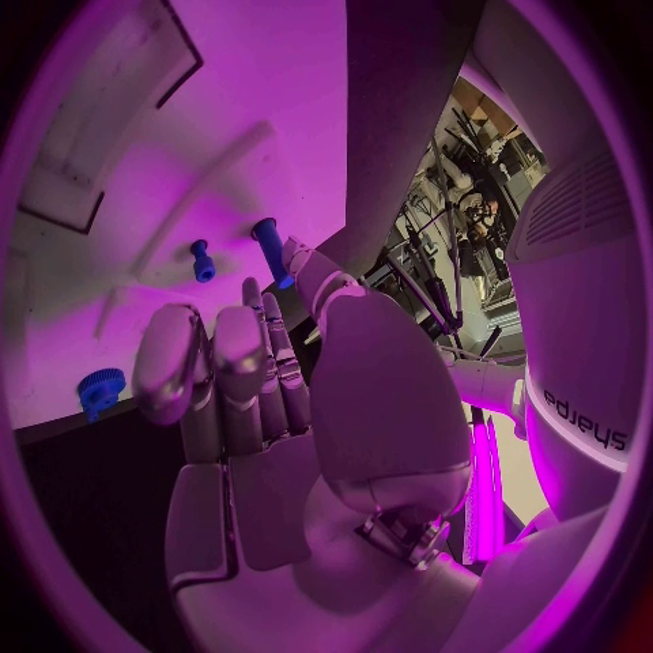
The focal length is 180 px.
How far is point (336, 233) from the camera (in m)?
0.240
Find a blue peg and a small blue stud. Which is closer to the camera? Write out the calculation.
Blue peg: pixel (271, 248), depth ≈ 12.1 cm
Small blue stud: pixel (203, 260), depth ≈ 9.7 cm
Depths: 9.7 < 12.1
Closer to the camera: small blue stud
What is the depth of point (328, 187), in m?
0.146
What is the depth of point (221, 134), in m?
0.061
